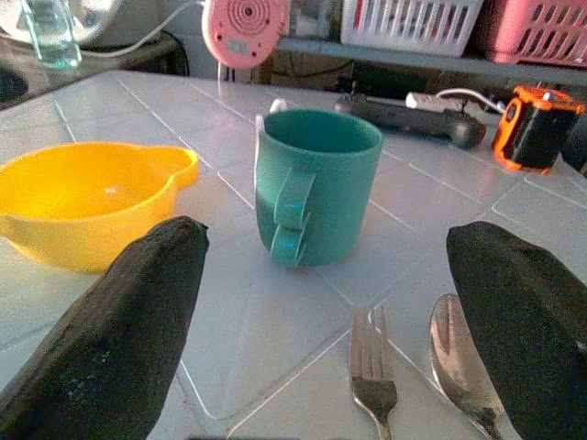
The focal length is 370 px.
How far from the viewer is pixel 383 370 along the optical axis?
0.183 metres

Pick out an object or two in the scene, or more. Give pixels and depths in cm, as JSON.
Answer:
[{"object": "fork", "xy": [371, 368], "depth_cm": 18.4}, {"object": "mug", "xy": [317, 184], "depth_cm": 19.8}, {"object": "spoon", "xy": [459, 361], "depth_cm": 18.0}]

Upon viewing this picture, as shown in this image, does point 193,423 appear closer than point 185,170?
Yes

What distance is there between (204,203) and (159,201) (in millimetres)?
93

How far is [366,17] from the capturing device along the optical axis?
566mm

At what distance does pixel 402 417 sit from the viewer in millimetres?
165

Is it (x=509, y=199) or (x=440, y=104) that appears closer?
(x=509, y=199)

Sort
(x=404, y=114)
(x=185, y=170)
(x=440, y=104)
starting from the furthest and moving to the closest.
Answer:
(x=440, y=104), (x=404, y=114), (x=185, y=170)

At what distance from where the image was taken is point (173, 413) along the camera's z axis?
0.158 meters

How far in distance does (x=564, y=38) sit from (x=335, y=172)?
583 millimetres

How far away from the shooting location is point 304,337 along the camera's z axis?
0.198 metres

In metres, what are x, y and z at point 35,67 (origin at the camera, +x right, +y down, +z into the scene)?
(-0.418, -0.240, 0.598)

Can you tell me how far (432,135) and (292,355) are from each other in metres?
0.384

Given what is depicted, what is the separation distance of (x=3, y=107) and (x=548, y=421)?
57.3 centimetres

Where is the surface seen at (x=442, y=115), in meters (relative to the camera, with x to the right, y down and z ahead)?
(0.186, -0.124, 0.460)

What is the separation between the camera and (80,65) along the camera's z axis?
24.54 inches

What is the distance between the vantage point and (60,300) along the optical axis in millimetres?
205

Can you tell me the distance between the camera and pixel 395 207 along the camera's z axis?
328 millimetres
